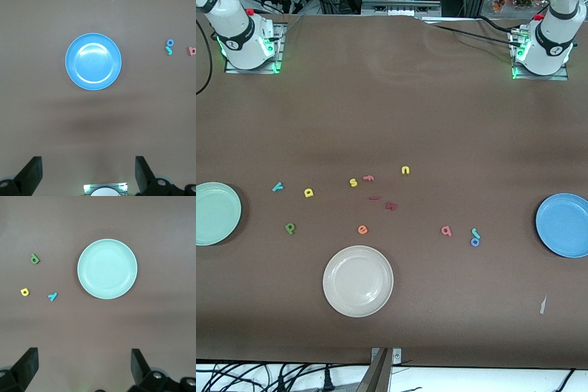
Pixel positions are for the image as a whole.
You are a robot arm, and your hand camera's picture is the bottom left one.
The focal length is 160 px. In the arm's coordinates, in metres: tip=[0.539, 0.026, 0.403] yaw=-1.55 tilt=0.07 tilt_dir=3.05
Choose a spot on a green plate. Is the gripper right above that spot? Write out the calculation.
Green plate: pixel (107, 269)
Going straight down, the gripper lands at: (93, 290)
Gap right in the image ~ 0.051 m
Gap up in the image ~ 0.071 m
Image right, in the arm's axes = (cos(yaw), sin(yaw)) = (cos(-1.55), sin(-1.55)) = (0.021, -1.000)
Image up, in the arm's axes = (-sin(yaw), cos(yaw)) = (1.000, 0.021)
Move = gap right * image right + gap up * image up = 0.051 * (0.021, -1.000) + 0.071 * (1.000, 0.021) = (0.072, -0.050) m
New position = tip + move = (0.539, 0.026) + (0.072, -0.050) = (0.611, -0.024) m
Length of the move = sqrt(0.072**2 + (-0.050)**2) = 0.088 m
Lined up (within 0.02 m)? 0.088 >= 0.02, so no
